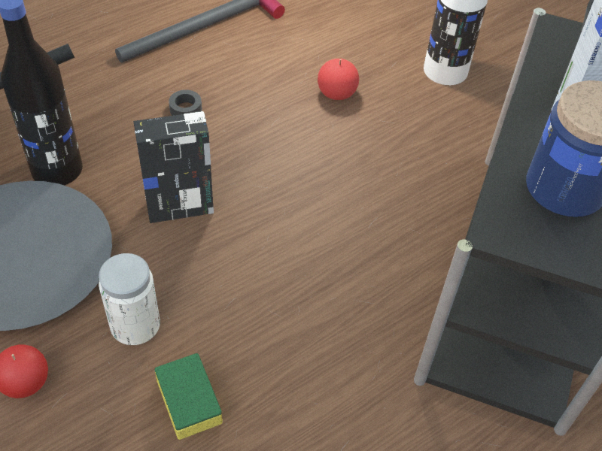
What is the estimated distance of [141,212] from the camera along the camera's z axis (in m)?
1.192

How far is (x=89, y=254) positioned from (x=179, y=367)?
23.1cm

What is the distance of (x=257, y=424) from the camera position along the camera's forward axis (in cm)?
99.8

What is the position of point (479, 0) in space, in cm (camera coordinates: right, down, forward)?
(27.3, -34.4, 126.0)

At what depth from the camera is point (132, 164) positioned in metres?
1.248

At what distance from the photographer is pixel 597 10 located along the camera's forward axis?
0.819 meters

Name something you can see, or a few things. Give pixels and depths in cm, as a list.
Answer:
- jar [129, 298]: 97.6 cm

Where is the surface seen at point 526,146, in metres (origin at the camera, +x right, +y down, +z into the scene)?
(0.248, -0.087, 0.909)

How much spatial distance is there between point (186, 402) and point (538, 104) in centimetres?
53.9

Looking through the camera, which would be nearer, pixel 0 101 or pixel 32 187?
pixel 32 187

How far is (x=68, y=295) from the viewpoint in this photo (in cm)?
108.3

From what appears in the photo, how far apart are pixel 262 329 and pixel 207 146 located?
0.251m

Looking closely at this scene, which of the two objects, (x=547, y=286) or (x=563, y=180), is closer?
(x=563, y=180)

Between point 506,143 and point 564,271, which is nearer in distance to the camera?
point 564,271

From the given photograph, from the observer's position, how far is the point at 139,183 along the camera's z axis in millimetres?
1226

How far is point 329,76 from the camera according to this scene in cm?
131.1

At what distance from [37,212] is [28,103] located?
171 mm

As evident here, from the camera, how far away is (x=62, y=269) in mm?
1120
